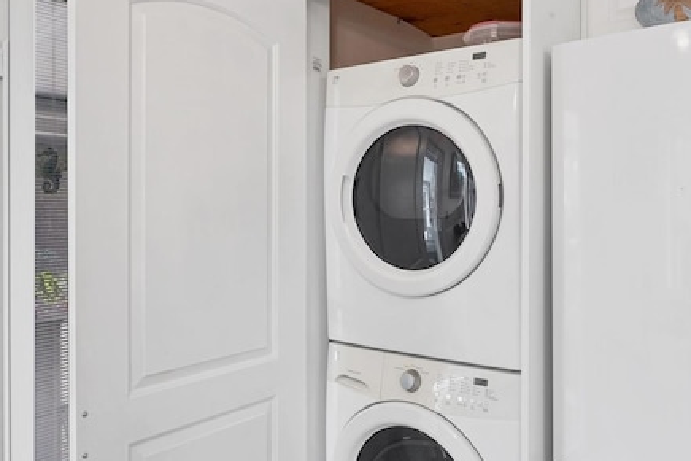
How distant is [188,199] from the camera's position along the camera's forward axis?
1527 mm

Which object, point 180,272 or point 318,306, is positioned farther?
point 318,306

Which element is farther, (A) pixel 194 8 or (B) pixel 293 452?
(B) pixel 293 452

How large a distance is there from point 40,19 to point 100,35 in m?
0.36

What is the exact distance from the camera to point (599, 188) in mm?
1431

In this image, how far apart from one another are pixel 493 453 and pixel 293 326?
2.14ft

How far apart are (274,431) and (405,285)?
0.58 meters

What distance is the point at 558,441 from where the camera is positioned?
1540mm

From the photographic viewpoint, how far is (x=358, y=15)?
229 cm

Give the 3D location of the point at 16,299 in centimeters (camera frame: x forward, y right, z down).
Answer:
(154, -81, 17)

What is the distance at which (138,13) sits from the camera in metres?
1.40

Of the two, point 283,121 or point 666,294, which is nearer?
point 666,294

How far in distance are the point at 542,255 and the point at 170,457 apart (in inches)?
41.0

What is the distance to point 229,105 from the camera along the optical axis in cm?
162

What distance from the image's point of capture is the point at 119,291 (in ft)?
4.55

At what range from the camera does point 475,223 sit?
1.58m

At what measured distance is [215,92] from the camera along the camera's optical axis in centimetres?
158

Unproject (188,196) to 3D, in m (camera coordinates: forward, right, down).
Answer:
(1.53, -0.39, -0.09)

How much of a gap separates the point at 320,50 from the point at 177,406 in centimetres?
117

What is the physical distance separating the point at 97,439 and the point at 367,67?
1.19m

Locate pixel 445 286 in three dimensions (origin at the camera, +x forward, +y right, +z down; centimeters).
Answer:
(164, 26, 15)
